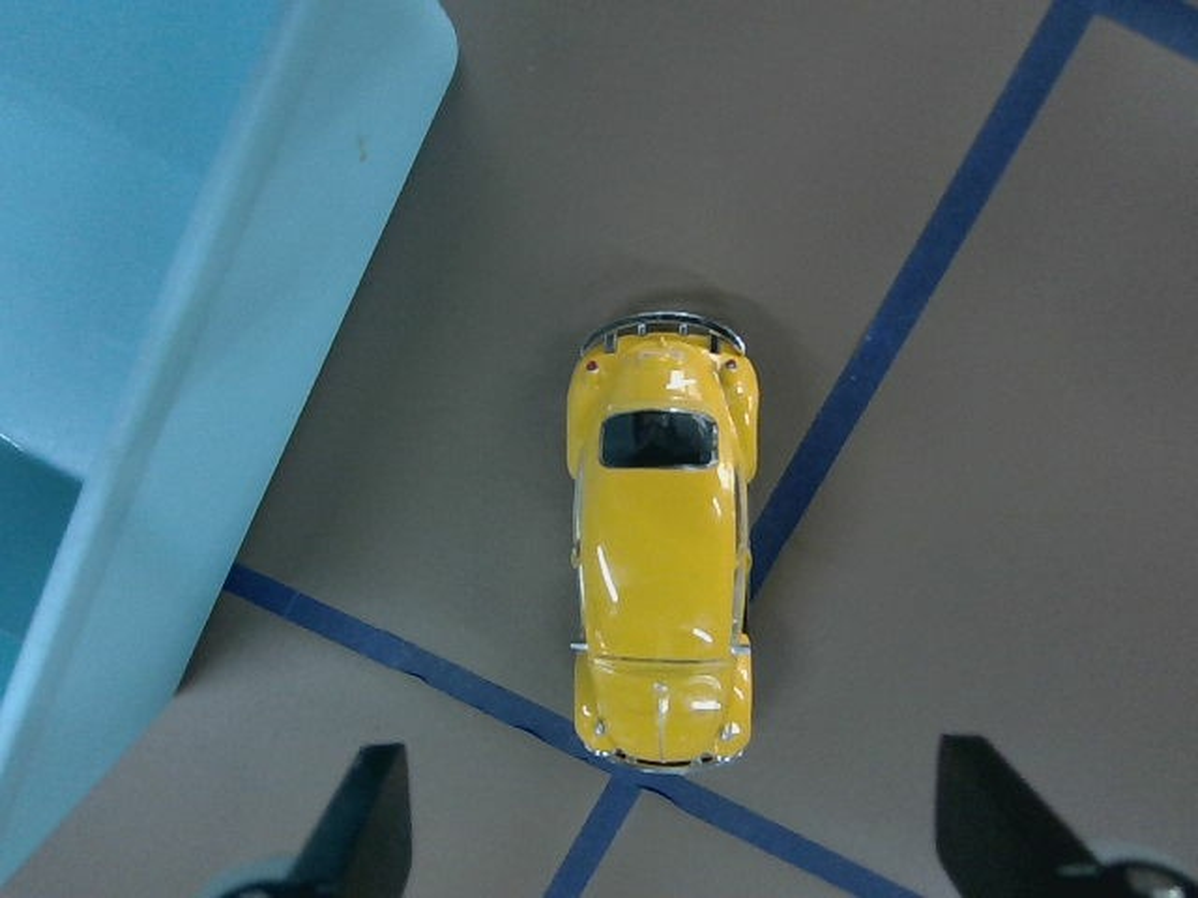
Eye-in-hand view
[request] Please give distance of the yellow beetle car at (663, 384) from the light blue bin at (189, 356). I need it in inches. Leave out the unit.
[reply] 4.0
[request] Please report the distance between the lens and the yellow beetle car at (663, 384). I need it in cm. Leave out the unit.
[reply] 20.2
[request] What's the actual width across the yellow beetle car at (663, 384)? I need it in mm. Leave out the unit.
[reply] 41
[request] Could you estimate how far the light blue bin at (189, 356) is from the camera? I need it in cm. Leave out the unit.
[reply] 14.3
